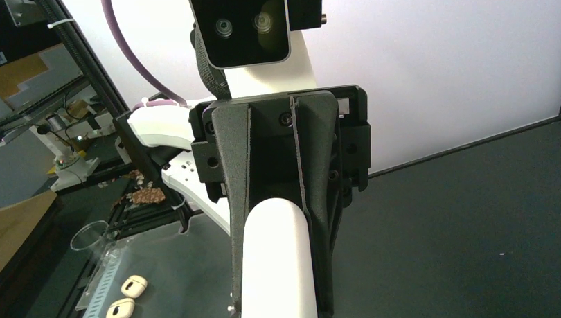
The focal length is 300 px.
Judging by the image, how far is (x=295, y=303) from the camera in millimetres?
87

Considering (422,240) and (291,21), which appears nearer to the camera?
(291,21)

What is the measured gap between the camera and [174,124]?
0.38 meters

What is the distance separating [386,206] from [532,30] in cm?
49.7

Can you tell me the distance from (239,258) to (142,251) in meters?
0.74

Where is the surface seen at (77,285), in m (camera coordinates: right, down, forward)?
(-0.498, 0.312, 0.716)

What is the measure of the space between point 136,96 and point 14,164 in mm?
1879

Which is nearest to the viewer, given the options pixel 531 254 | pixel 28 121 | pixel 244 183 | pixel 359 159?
pixel 244 183

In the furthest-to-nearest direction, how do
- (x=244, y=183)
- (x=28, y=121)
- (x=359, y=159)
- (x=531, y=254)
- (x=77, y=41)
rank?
(x=28, y=121)
(x=77, y=41)
(x=531, y=254)
(x=359, y=159)
(x=244, y=183)

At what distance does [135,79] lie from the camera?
24.65 inches

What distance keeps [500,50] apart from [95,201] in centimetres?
127.2

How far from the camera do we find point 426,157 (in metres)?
0.73

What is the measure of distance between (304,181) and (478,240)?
52.5 centimetres

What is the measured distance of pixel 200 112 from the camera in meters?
0.17

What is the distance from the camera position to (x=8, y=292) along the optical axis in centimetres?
77.6

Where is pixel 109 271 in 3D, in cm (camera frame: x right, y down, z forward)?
(-42.2, 27.8, 72.0)

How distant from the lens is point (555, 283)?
0.43 metres

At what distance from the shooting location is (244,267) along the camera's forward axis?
10.1 cm

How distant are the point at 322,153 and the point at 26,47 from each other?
2.712 ft

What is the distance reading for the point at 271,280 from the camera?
0.09 m

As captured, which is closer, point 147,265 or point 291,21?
point 291,21

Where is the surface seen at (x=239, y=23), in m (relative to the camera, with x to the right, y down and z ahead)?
(-0.019, -0.063, 0.139)

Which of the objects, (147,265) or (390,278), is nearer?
(390,278)
